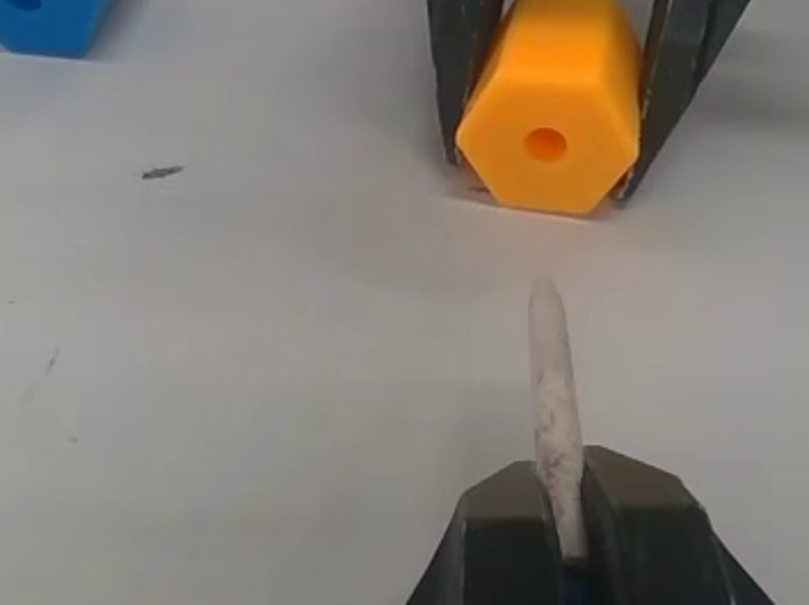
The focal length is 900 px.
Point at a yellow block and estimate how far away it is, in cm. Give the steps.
Pixel: (554, 124)
Endpoints: (471, 100), (636, 100)
Apparent size = 636 − 471 = 165 px
True size ≈ 2.9 cm
Distance = focal length × true size / apparent size = 900 × 2.9 / 165 = 15.8 cm
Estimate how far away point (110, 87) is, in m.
0.188
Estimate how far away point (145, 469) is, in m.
0.135
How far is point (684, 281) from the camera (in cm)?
16.1
